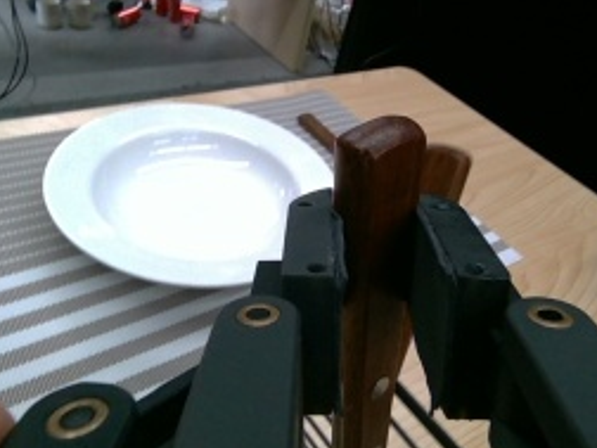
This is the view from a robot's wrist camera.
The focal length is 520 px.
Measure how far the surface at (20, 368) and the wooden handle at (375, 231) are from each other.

10.5 in.

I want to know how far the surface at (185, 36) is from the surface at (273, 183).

77.4 in.

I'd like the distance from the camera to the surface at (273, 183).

17.1 in.

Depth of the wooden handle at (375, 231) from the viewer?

3.7 in.

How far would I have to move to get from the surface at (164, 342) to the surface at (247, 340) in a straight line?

10.6 in.

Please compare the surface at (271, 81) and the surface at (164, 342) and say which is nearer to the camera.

The surface at (164, 342).

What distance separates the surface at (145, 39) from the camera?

82.9 in.

